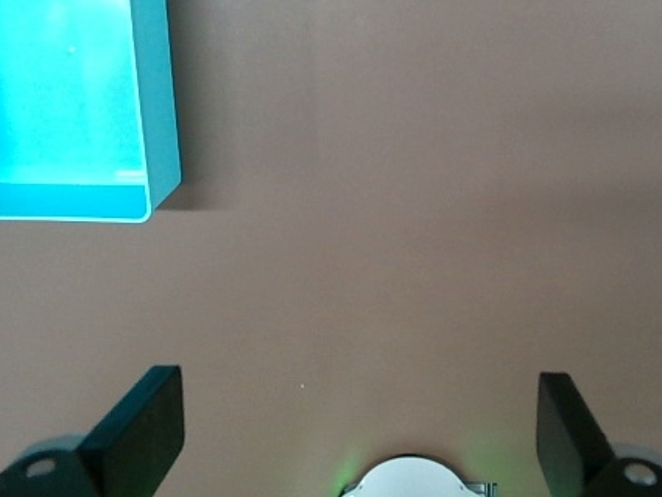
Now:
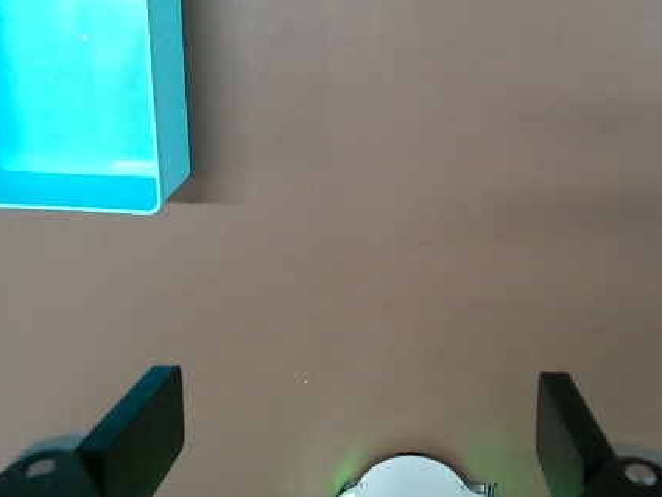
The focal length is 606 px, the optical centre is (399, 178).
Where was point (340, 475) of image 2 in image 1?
[340, 478]
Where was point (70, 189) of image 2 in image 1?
[62, 199]
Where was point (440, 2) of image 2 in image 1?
[423, 4]
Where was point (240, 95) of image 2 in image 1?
[228, 102]
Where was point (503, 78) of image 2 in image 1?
[489, 78]
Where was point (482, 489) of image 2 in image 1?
[481, 489]
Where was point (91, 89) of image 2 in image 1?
[80, 100]
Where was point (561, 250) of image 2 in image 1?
[552, 247]
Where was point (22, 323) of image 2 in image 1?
[20, 334]
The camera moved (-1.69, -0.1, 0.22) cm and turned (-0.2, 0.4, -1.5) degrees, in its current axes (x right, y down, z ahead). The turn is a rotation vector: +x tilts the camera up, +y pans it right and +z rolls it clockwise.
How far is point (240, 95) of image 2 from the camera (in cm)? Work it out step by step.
Same point in image 1: (228, 102)
Lens distortion: small
Without the rotation = (228, 102) rotated by (0.2, -0.4, 1.5) degrees = (225, 95)
Disparity in x = 225 - 240 = -15 px
Pixels from centre = 225 - 399 = -174 px
Depth = (focal length * move right - pixels from centre * move ahead) / disparity = (606 * (-1.69) - (-174) * 0.22) / (-15) = (-1024.14 - (-38.28)) / (-15) = -985.86 / (-15) = 65.7 cm
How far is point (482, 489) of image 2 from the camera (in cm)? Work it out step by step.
Same point in image 1: (481, 489)
Lens distortion: small
Without the rotation = (481, 489) rotated by (0.2, -0.4, 1.5) degrees = (468, 488)
Disparity in x = 468 - 482 = -14 px
Pixels from centre = 468 - 399 = 69 px
Depth = (focal length * move right - pixels from centre * move ahead) / disparity = (606 * (-1.69) - 69 * 0.22) / (-14) = (-1024.14 - 15.18) / (-14) = -1039.32 / (-14) = 74.2 cm
